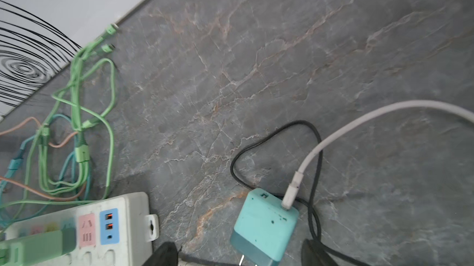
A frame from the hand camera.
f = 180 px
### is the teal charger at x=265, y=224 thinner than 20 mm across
No

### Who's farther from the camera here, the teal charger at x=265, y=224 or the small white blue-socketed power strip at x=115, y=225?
The small white blue-socketed power strip

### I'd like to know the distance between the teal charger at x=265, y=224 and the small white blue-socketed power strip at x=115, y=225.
16.9 cm

